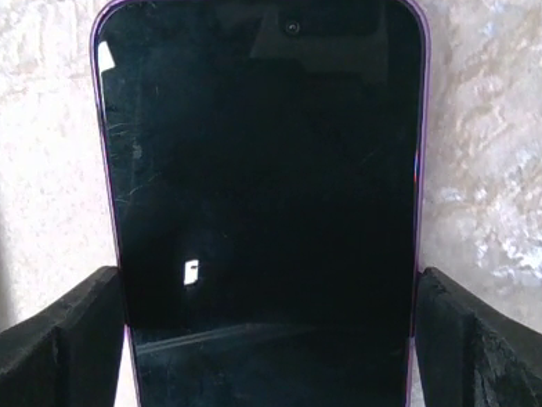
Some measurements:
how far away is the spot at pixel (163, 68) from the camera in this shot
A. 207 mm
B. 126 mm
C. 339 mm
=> B
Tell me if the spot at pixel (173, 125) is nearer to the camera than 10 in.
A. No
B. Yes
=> B
